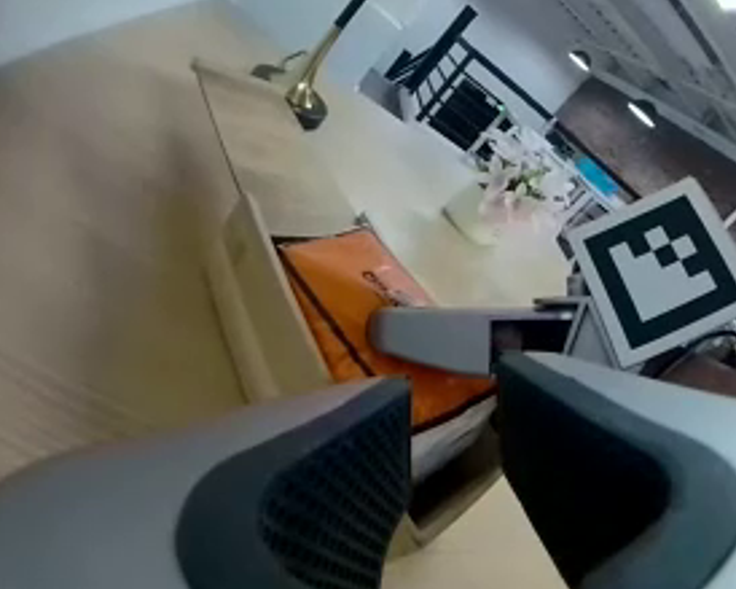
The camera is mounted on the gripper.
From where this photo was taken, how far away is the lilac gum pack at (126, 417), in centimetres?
This image doesn't seem to have a lilac gum pack in it.
What depth would a depth sensor at the camera report for the pack at (345, 281), in centimetres?
25.4 centimeters from the camera.
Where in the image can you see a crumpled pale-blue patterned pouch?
There isn't a crumpled pale-blue patterned pouch in this view.
